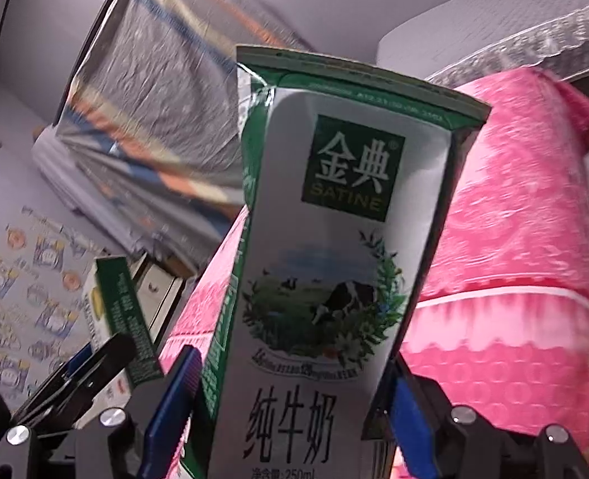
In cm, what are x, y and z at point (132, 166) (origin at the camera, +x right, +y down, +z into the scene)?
(-105.2, -48.7, 202.8)

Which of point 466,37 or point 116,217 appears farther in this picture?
point 116,217

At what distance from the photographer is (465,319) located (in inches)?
9.82

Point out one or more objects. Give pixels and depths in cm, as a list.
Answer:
- box (119, 323): 19.8 cm
- milk carton (320, 274): 9.0 cm

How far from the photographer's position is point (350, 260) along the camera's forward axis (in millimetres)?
90

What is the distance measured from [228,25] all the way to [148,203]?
1.376m

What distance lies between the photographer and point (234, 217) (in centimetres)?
212.0

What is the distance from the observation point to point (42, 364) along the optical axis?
73.15 inches

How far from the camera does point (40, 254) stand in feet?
7.045

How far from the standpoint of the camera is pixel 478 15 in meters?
0.977

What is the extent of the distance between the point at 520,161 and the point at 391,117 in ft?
1.044

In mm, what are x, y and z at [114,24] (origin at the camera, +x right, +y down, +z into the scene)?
(-899, -1117, 1319)

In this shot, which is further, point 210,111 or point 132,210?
point 132,210

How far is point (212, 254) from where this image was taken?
2.473 metres

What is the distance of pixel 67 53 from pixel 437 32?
2616 mm

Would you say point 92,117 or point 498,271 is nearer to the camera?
point 498,271

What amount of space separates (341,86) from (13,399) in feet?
8.954

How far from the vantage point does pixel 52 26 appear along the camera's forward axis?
1.813 m
